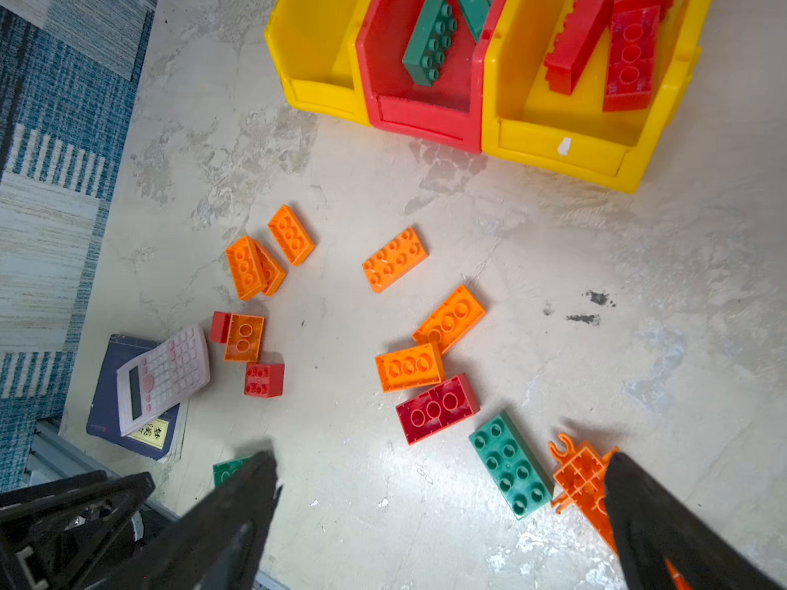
Closer to the gripper's fingertips: the green brick seen at column 513, row 466 or the yellow bin seen at column 543, row 128?
green brick
Compare the green lego seen at column 433, row 31 and the orange brick seen at column 403, row 252: which one is closer to the gripper's fingertips?
orange brick
